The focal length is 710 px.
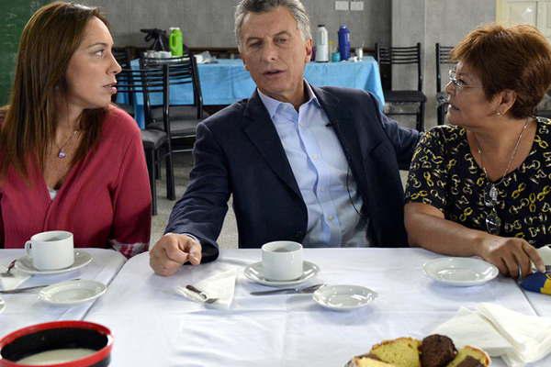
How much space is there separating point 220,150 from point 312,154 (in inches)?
10.7

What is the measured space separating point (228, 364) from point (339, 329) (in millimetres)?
209

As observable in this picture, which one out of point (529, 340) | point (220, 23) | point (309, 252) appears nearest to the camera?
point (529, 340)

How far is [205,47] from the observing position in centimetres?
726

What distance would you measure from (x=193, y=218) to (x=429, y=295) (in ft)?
2.15

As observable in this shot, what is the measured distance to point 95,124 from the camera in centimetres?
198

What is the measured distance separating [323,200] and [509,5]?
552cm

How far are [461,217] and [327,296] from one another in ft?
2.18

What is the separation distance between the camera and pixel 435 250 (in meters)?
1.59

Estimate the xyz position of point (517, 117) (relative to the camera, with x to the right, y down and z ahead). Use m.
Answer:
(0.61, -0.17, 1.78)

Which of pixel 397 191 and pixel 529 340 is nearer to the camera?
pixel 529 340

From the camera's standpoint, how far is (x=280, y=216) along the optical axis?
198cm

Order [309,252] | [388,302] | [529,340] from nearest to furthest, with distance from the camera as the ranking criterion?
[529,340] < [388,302] < [309,252]

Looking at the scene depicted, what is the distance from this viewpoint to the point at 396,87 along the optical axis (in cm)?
704

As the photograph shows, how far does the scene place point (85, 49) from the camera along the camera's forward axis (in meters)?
1.93

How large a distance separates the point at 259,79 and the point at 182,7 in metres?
5.47

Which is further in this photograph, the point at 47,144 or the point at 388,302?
the point at 47,144

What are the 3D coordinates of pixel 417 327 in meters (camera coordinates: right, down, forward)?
(0.24, 0.25, 1.20)

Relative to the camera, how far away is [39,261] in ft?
4.88

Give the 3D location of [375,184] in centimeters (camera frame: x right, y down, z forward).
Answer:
(29, 0, 204)

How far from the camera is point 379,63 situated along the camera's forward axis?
22.6 feet

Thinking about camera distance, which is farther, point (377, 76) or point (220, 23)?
point (220, 23)

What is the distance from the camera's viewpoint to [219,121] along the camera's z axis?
202 cm
